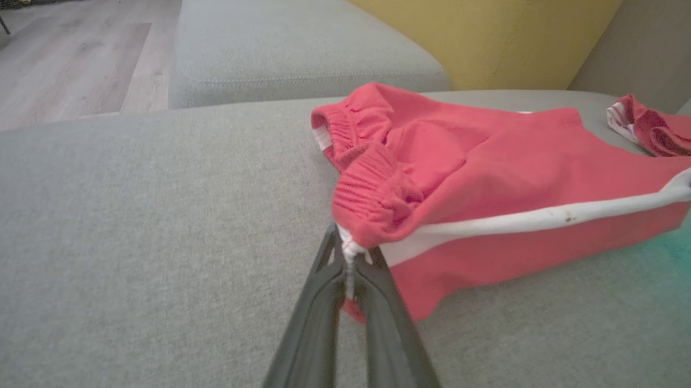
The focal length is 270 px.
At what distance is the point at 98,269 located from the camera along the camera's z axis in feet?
0.474

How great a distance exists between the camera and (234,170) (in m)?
0.213

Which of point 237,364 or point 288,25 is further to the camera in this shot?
point 288,25

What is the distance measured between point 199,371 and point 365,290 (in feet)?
0.317

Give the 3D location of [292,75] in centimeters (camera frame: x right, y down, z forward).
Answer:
(-9.0, -20.3, 47.4)

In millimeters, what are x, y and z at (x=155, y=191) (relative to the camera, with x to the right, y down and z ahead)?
(-134, -2, 190)

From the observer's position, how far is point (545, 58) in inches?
22.49

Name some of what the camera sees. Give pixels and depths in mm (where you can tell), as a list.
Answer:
- garment [491, 177]
- yellow backrest [481, 34]: 565 mm

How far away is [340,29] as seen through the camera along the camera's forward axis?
59.8 cm

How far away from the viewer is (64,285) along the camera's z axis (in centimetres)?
13.6

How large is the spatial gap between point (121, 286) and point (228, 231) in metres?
0.060

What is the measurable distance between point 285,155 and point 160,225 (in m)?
0.104

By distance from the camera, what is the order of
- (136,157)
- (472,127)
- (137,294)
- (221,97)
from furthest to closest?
(221,97) > (472,127) > (136,157) > (137,294)

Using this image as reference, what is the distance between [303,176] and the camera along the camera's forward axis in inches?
8.33

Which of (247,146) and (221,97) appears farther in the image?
(221,97)

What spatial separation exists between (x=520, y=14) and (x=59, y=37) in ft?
7.251

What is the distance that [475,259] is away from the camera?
0.418ft

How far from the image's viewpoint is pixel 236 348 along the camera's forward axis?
0.123 metres
